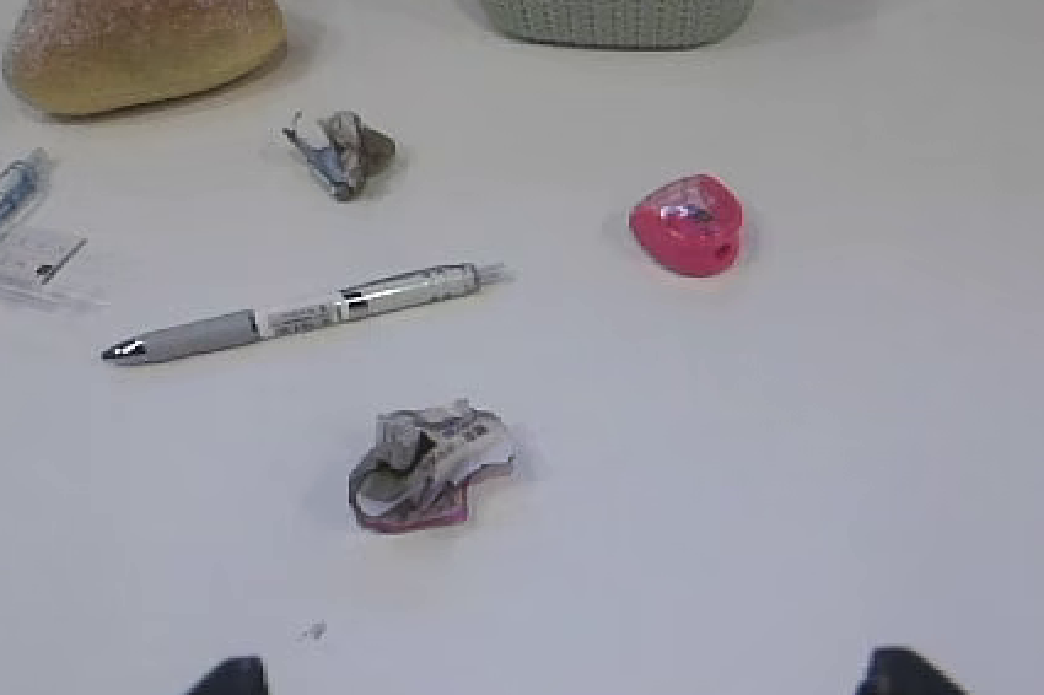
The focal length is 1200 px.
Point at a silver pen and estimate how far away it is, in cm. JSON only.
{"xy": [244, 327], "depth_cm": 44.2}
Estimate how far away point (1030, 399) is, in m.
0.418
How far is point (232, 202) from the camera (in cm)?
49.6
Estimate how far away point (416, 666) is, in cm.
36.5
